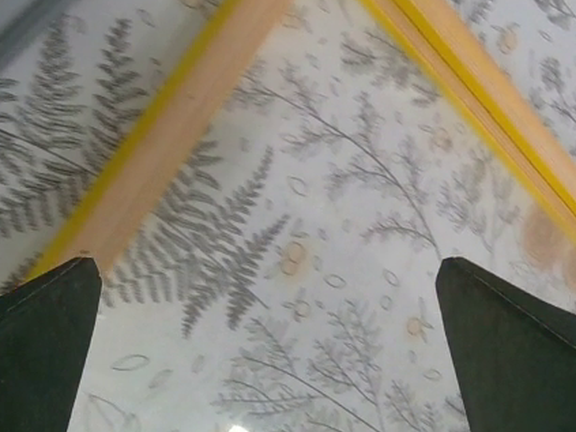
> How far from the camera would you say the surface at column 59, row 60 is (cm)?
18.5 cm
> I need to know which of the surface at column 524, row 164 and the surface at column 330, row 334 is farther from the camera.
the surface at column 524, row 164
> How far away does the surface at column 441, row 211 sit from the point where this was shot (cm)?
28.0 cm
> So how far away from us is the surface at column 36, row 225 in this picture (cm)?
18.6 cm
> What's the 3D distance the surface at column 155, row 165 to the surface at column 330, row 334 (cm)?
10.6 cm
